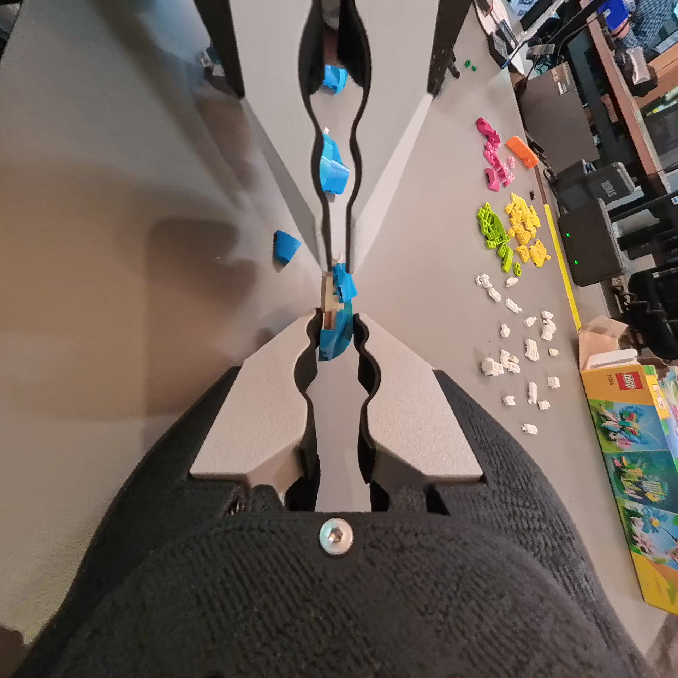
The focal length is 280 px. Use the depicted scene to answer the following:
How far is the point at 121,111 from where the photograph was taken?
13.6 centimetres

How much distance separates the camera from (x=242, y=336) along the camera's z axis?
0.143 meters

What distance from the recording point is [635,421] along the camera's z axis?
33.3cm

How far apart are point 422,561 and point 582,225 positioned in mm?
600

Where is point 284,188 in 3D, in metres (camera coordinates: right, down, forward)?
(-0.021, -0.057, 0.108)

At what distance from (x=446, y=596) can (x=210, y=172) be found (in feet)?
0.627

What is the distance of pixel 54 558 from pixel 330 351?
0.377ft

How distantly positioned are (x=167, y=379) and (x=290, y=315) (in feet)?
0.224

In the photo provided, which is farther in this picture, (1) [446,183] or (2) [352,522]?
(1) [446,183]

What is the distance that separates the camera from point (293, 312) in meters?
0.163

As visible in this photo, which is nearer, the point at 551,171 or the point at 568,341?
the point at 568,341

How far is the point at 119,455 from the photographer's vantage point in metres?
0.106

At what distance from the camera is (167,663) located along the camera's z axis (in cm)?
3.8

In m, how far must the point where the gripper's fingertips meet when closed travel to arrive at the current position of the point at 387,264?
0.087

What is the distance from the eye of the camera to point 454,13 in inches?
3.24

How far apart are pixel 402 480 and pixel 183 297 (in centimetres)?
12.0

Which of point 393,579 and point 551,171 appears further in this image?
point 551,171

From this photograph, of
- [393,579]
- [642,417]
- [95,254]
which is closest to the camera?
[393,579]

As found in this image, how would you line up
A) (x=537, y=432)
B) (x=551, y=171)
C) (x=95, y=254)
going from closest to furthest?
(x=95, y=254) < (x=537, y=432) < (x=551, y=171)

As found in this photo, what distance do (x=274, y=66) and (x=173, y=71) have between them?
11.6 cm

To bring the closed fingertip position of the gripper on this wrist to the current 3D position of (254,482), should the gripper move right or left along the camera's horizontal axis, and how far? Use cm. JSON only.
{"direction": "left", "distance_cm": 1.9}

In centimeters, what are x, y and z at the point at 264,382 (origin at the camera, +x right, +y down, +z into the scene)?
(-2.4, 1.4, 9.0)

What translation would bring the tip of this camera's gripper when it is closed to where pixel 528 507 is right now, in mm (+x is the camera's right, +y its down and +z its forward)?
(39, 48, -95)

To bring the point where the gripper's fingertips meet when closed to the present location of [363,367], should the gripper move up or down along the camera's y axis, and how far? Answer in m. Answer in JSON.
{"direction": "down", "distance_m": 0.024}

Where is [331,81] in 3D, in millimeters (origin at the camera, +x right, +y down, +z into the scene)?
(-6, -202, 223)

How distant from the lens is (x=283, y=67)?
8.9cm

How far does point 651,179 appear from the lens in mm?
1293
